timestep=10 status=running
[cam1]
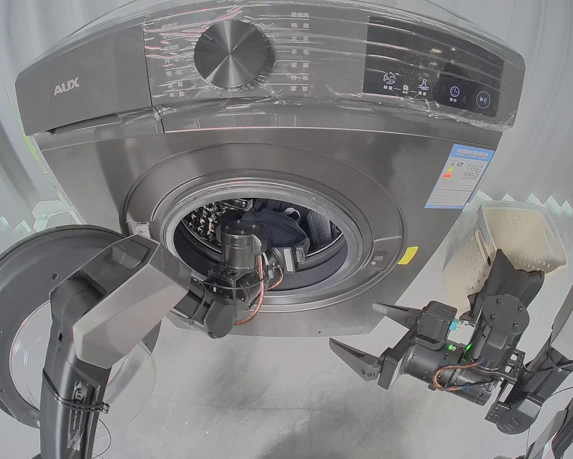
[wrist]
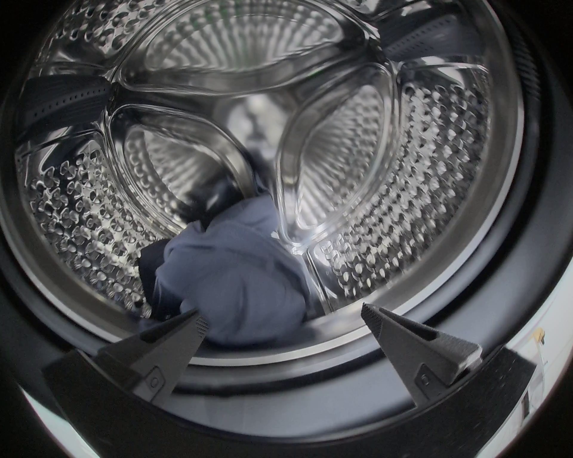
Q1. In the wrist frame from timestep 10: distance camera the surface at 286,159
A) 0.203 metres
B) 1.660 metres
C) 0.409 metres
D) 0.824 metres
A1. A

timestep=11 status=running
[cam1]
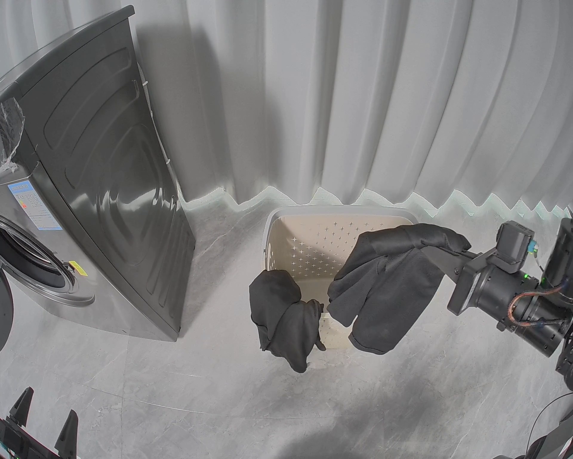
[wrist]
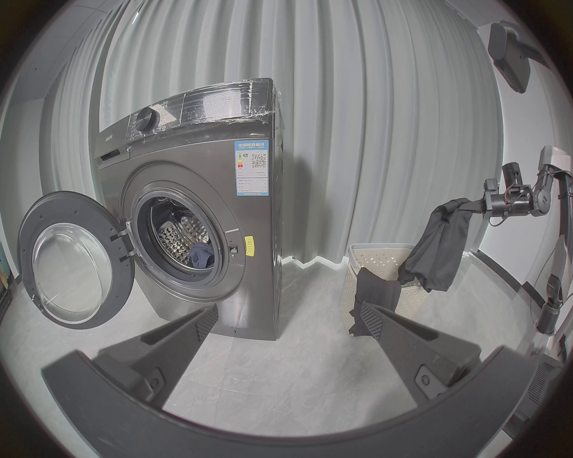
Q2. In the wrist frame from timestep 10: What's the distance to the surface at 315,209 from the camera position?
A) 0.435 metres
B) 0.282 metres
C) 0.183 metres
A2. B

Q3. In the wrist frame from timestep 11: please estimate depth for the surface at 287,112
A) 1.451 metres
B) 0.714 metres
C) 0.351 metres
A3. B

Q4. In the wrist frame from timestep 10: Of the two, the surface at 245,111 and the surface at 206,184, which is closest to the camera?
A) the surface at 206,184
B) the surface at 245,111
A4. B

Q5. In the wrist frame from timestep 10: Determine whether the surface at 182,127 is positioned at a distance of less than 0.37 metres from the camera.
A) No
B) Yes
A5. B

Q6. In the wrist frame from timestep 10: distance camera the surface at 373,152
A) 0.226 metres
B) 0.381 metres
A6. A

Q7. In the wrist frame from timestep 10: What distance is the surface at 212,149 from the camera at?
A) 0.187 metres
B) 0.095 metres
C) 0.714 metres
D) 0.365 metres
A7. A

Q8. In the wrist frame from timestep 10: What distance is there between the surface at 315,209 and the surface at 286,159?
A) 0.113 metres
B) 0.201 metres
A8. A

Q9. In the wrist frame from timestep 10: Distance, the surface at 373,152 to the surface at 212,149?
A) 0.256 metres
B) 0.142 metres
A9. A

